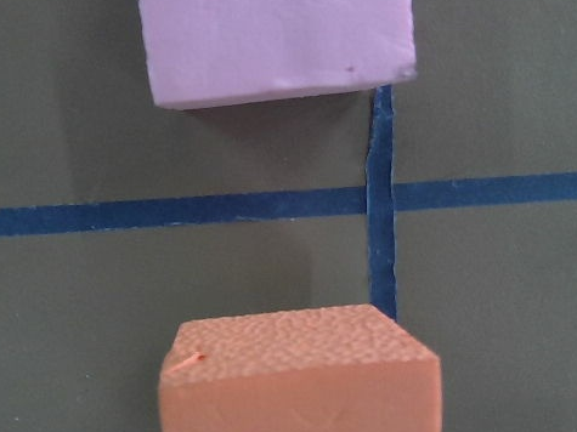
[INFO] the spot at pixel (219, 23)/the spot at pixel (75, 238) closer to camera: The spot at pixel (219, 23).
[INFO] est. distance the spot at pixel (498, 155) to the spot at pixel (12, 35): 167 mm.
[INFO] viewer distance to the spot at pixel (435, 186): 198 mm.
[INFO] the spot at pixel (255, 12) observed depth: 128 mm.
[INFO] depth to the spot at pixel (498, 155): 198 mm.
